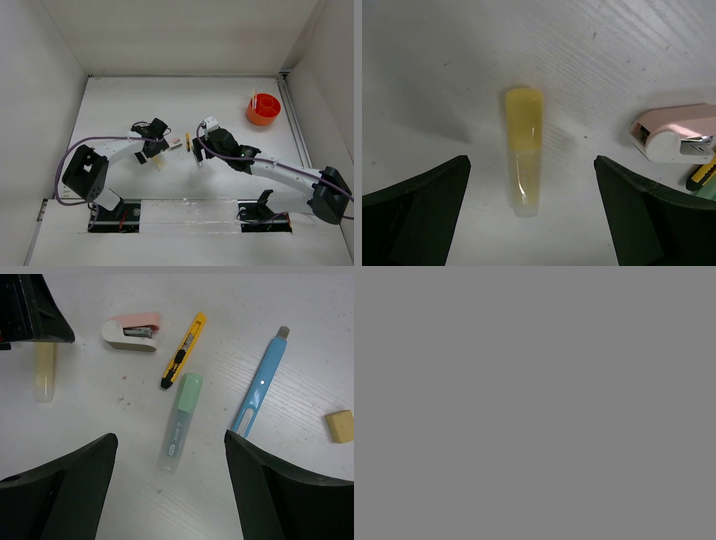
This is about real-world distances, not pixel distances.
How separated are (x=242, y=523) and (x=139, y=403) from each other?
0.187 meters

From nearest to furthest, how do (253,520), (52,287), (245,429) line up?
(253,520), (245,429), (52,287)

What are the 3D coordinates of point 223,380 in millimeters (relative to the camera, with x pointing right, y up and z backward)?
(54, 33, -259)

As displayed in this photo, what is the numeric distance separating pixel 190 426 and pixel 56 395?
0.174 m

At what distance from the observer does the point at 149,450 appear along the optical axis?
26.2 centimetres

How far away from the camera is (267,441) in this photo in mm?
250

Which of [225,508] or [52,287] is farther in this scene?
[52,287]

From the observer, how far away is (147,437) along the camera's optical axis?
0.263 metres

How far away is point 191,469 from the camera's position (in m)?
0.256

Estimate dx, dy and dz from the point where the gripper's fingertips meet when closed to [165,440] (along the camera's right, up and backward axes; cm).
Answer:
(-1.0, -1.9, -11.1)

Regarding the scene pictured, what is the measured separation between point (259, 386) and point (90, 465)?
201mm

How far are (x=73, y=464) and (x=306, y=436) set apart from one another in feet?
0.805

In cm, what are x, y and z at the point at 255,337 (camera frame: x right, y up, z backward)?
(9.2, 8.4, -25.9)

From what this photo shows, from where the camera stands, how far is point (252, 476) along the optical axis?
0.310ft

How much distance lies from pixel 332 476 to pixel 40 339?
1.060 ft

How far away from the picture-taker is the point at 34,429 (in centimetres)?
27.7

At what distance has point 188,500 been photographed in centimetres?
25.3

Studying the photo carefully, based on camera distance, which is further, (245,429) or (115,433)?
(115,433)

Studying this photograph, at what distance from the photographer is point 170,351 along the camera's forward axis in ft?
0.877

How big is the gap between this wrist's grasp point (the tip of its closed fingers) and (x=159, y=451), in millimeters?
117

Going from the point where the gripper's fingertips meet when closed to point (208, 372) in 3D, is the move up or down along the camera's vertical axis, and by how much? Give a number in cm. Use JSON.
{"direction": "up", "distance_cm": 6.3}

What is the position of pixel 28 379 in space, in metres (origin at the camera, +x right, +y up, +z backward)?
(-0.196, 0.037, -0.282)

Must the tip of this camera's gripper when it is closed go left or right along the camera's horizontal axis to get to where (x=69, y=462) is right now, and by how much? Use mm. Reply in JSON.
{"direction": "left", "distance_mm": 41}

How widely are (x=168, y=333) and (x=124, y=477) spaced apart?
0.183 m

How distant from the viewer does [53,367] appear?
0.280 meters

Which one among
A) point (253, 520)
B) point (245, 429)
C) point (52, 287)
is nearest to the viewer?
point (253, 520)

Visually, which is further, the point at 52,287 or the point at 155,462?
the point at 52,287
